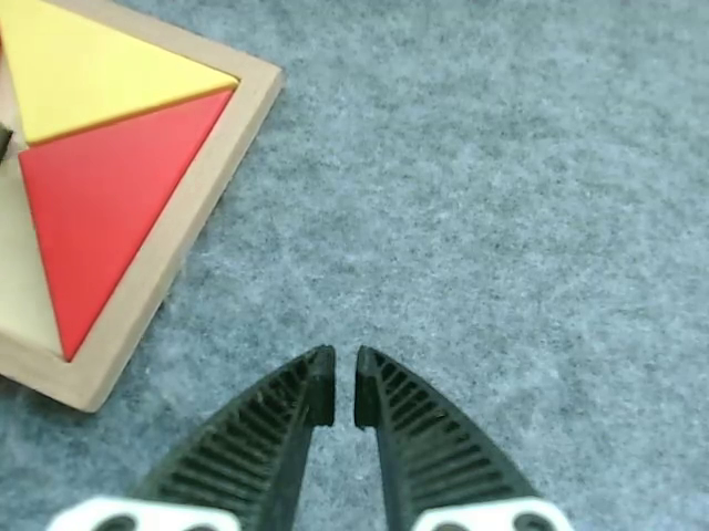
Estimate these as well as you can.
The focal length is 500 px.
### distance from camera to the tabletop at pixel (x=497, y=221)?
16.6 centimetres

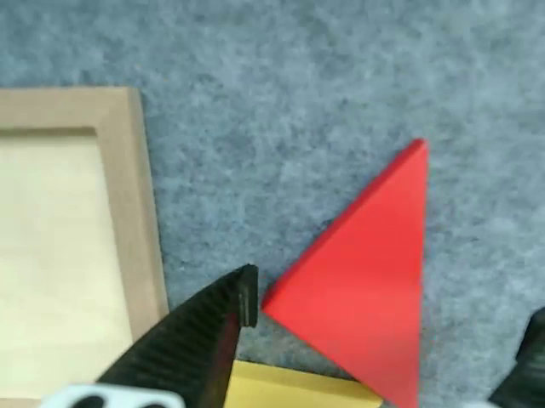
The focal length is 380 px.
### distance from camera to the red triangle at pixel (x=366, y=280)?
11.5 centimetres

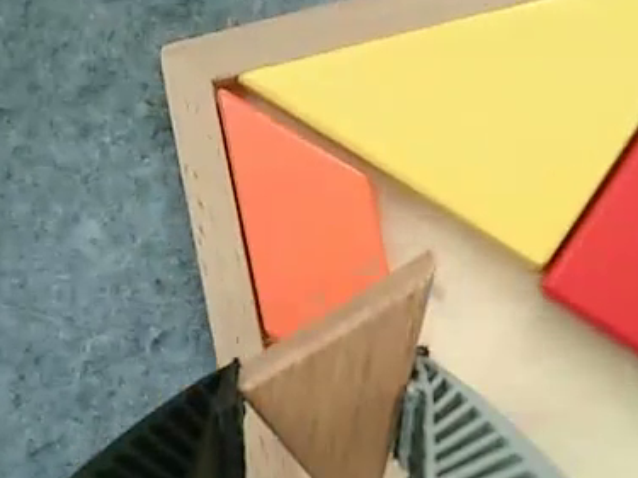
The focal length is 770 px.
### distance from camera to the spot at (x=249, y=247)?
14.9 centimetres

